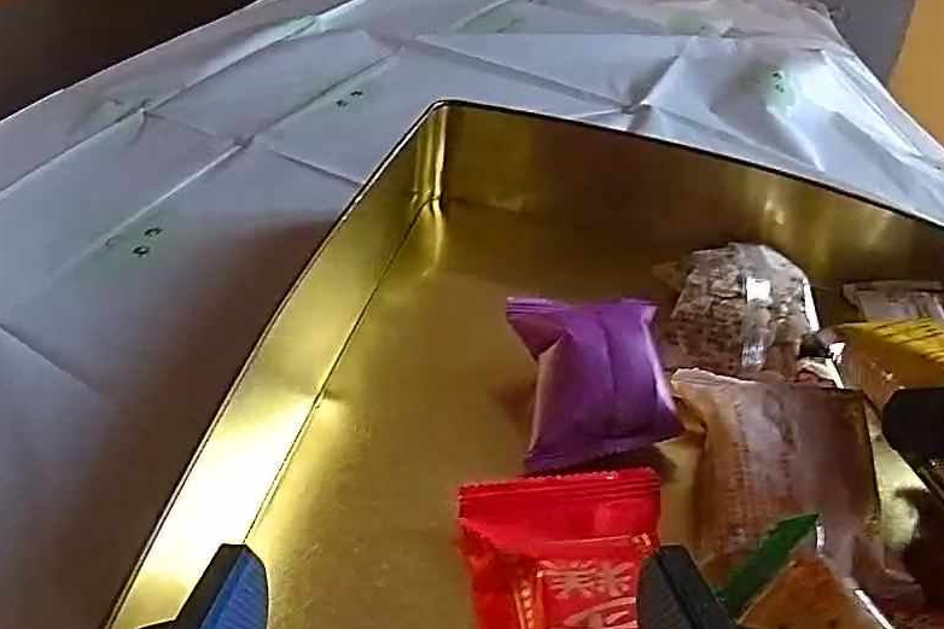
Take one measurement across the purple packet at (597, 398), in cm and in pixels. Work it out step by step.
Real span: about 5.2 cm
Edge pixels: (586, 304), (604, 455)
Span in pixels = sqrt((604 - 586)^2 + (455 - 304)^2) = 152 px
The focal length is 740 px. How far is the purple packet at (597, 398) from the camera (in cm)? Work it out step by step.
Depth = focal length * real span / span in pixels = 740 * 5.2 / 152 = 25.3 cm
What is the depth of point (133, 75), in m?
0.44
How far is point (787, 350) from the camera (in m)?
0.26
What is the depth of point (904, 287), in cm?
29.4
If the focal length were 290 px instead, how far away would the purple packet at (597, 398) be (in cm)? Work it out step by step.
Depth = focal length * real span / span in pixels = 290 * 5.2 / 152 = 9.9 cm
